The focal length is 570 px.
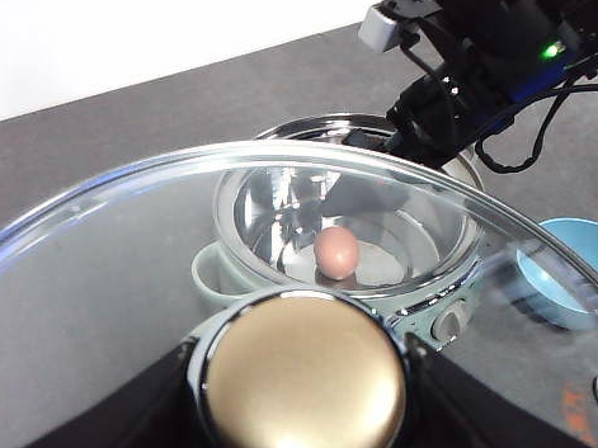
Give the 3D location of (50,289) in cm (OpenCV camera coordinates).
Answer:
(-7.4, 2.0, 17.2)

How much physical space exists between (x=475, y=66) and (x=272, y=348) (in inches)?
12.48

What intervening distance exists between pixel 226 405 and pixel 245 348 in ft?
0.036

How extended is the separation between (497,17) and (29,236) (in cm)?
29.1

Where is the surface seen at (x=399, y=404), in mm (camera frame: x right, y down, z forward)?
(18, 32, 101)

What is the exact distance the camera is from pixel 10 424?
0.515 feet

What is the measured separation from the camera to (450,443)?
95 millimetres

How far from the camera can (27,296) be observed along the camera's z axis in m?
0.169

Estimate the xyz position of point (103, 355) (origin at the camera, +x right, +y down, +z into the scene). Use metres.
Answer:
(-0.059, 0.040, 0.174)

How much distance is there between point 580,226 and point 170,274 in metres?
0.505

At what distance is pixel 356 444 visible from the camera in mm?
95

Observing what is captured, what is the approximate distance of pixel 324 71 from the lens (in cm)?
91.1

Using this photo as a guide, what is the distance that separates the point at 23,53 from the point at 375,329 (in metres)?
0.843

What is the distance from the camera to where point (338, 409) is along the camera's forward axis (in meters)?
0.098

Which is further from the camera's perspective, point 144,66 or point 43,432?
point 144,66

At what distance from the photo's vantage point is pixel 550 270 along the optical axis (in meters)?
0.179

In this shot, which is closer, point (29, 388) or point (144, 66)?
point (29, 388)

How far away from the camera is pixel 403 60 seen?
3.035 ft

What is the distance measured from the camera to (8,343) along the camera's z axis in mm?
163

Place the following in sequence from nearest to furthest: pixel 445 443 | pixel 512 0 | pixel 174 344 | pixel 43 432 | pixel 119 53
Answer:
1. pixel 445 443
2. pixel 43 432
3. pixel 174 344
4. pixel 512 0
5. pixel 119 53

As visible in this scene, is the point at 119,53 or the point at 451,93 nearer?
the point at 451,93

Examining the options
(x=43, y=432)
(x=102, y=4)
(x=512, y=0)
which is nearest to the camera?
(x=43, y=432)

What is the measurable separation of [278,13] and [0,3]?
1.337ft
